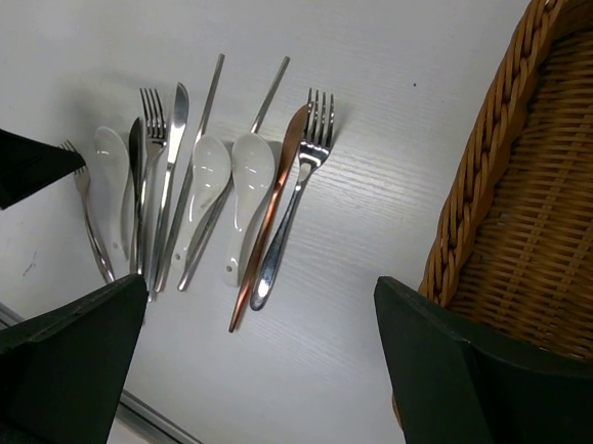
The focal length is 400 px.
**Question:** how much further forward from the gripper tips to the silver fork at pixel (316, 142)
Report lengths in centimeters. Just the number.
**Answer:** 18.3

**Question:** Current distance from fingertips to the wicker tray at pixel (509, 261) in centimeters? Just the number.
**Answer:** 20.0

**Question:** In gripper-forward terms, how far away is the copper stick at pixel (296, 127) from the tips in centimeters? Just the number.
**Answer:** 19.9

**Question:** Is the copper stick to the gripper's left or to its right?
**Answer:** right

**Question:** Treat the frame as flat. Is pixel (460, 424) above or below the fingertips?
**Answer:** below

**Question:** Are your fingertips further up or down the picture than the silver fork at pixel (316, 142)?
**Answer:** down

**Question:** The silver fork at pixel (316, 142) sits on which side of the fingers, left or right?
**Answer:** right

